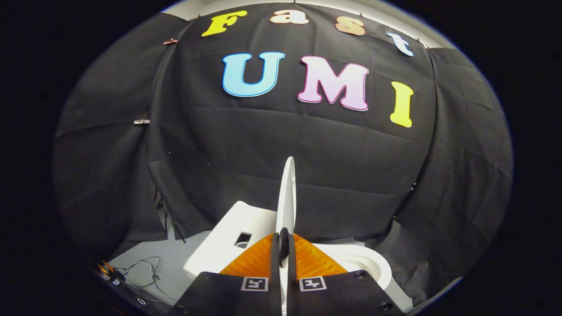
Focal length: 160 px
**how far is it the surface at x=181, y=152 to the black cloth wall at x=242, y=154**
Roughly 43.1 cm

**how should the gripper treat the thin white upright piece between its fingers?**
grip gently, move it slowly

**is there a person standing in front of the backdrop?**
No, nobody is in view there.

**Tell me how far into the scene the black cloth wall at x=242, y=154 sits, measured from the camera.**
Roughly 85.2 cm

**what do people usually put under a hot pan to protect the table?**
a trivet or heat mat

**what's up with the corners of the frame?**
black, from the fisheye lens

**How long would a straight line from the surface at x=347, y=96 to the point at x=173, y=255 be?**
Roughly 164.9 cm

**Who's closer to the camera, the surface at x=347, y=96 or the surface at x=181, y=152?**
The surface at x=347, y=96

